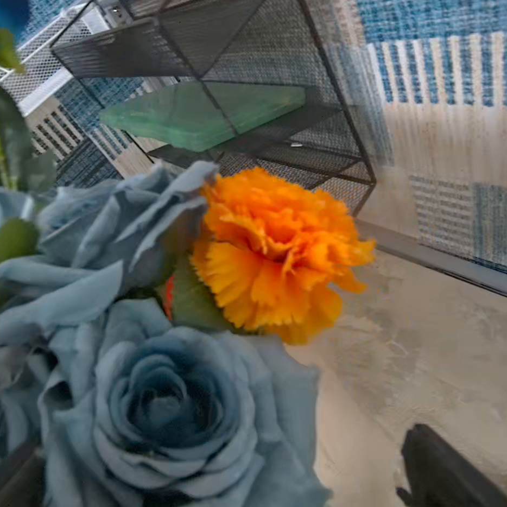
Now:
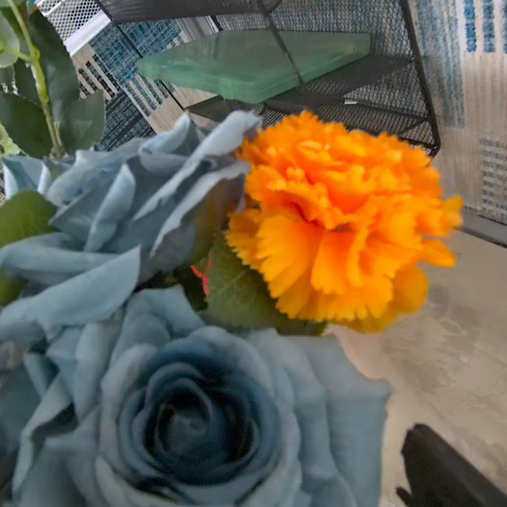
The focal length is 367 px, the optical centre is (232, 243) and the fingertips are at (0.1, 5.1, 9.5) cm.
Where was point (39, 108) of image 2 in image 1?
out of view
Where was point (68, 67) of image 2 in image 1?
[24, 129]
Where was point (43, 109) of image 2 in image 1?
out of view
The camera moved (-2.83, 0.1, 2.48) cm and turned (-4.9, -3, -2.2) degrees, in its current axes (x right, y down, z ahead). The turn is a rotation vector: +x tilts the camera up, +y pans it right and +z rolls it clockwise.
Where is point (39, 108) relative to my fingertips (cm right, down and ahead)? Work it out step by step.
Same point in image 1: out of view, so can't triangulate
Depth ≈ 19.4 cm
Right of the camera ≈ -10.2 cm
Down from the camera ≈ -6.7 cm
From the fingertips = (right, down, depth) − fingertips = (-10.2, -6.7, 19.4) − (0.1, 5.1, 9.5) = (-10.3, -11.8, 9.9) cm
Between the fingers? no
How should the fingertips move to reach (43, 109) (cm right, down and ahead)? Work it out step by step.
Same point in image 1: out of view, so can't triangulate
Depth ≈ 19.3 cm
Right of the camera ≈ -9.9 cm
Down from the camera ≈ -6.5 cm
From the fingertips = (right, down, depth) − fingertips = (-9.9, -6.5, 19.3) − (0.1, 5.1, 9.5) = (-10.0, -11.6, 9.8) cm
Between the fingers? no
